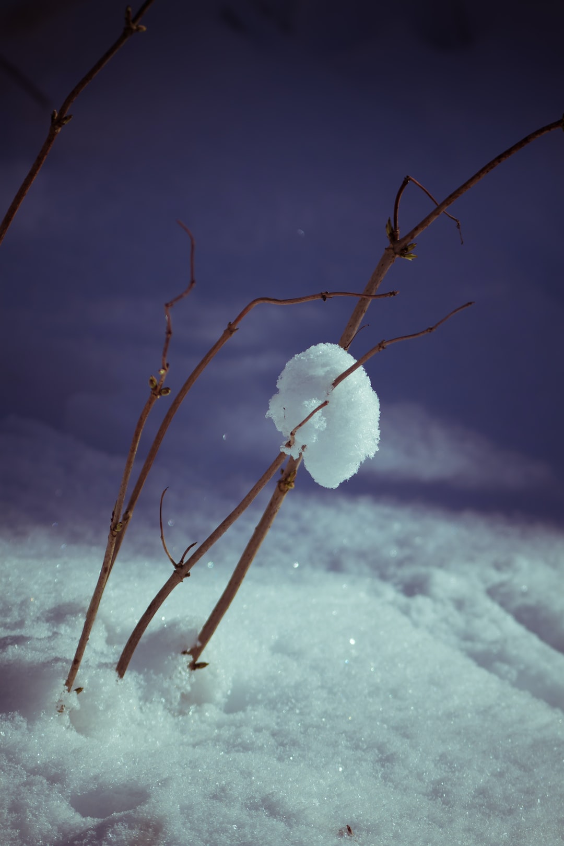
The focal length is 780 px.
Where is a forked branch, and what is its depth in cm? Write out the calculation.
Location: (258, 531)
Edges: (121, 676), (466, 303)
Size in pixels = √((466 - 121)² + (676 - 303)²) = 508 px
Actual size ≈ 22.6 cm
Depth = focal length · actual size / size in pixels = 780 · 22.6 / 508 = 34.7 cm
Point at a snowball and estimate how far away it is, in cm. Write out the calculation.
Location: (330, 423)
Edges: (310, 347), (342, 480)
Size in pixels = √((342 - 310)² + (480 - 347)²) = 137 px
Actual size ≈ 5.5 cm
Depth = focal length · actual size / size in pixels = 780 · 5.5 / 137 = 31.3 cm
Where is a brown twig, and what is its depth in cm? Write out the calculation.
Location: (122, 488)
Edges: (68, 688), (190, 234)
Size in pixels = √((190 - 68)² + (688 - 234)²) = 470 px
Actual size ≈ 18.9 cm
Depth = focal length · actual size / size in pixels = 780 · 18.9 / 470 = 31.4 cm
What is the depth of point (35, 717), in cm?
32.1
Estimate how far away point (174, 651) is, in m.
0.377
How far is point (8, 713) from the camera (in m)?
0.320
